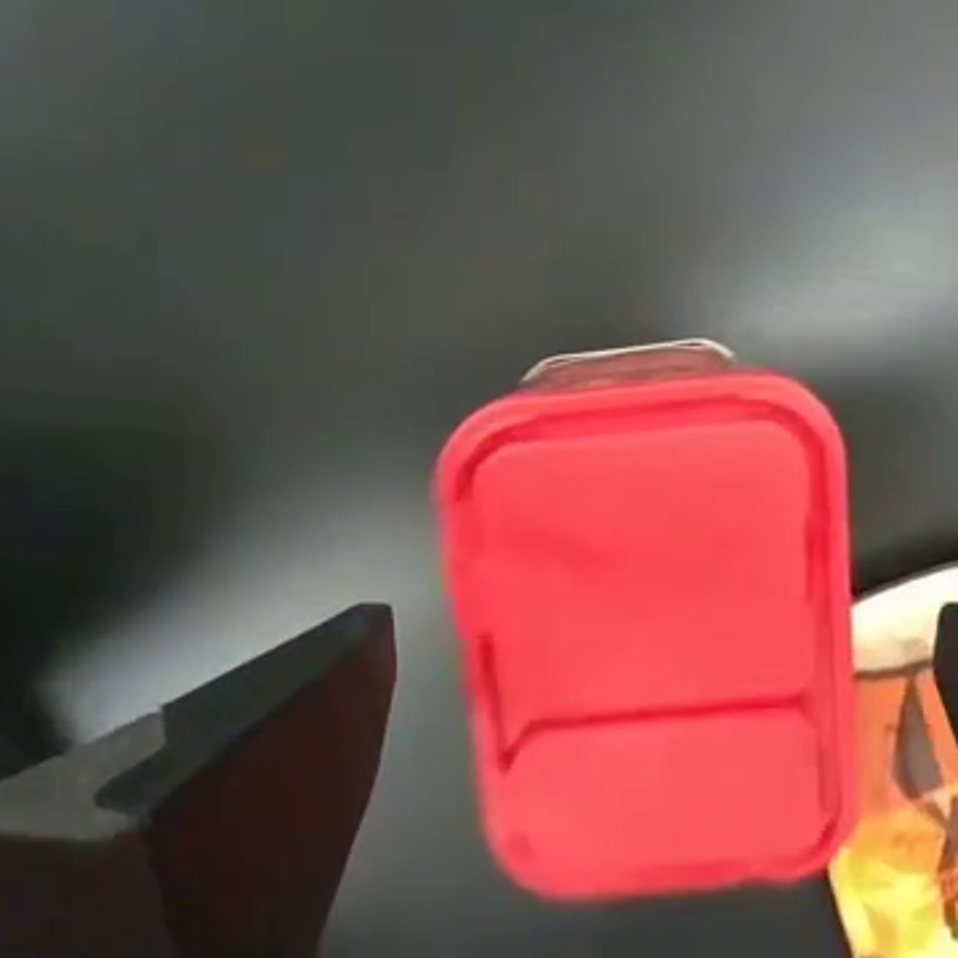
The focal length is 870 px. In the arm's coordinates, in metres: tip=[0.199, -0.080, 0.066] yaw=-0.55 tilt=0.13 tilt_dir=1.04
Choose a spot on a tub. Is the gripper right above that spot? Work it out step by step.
Tub: pixel (642, 626)
Going straight down, the gripper lands at: (670, 637)
Gap right in the picture ~ -0.003 m
Gap up in the picture ~ 0.004 m
Picture right, in the arm's axes = (cos(yaw), sin(yaw)) = (cos(-0.55), sin(-0.55)) = (0.853, -0.523)
Picture up, in the arm's axes = (-sin(yaw), cos(yaw)) = (0.523, 0.853)
Move = gap right * picture right + gap up * picture up = -0.003 * (0.853, -0.523) + 0.004 * (0.523, 0.853) = (0.000, 0.005) m
Goal = tip + move = (0.199, -0.080) + (0.000, 0.005) = (0.199, -0.075) m
Length of the move = sqrt(0.000**2 + 0.005**2) = 0.005 m
Lined up (within 0.02 m)? 0.005 < 0.02, so yes
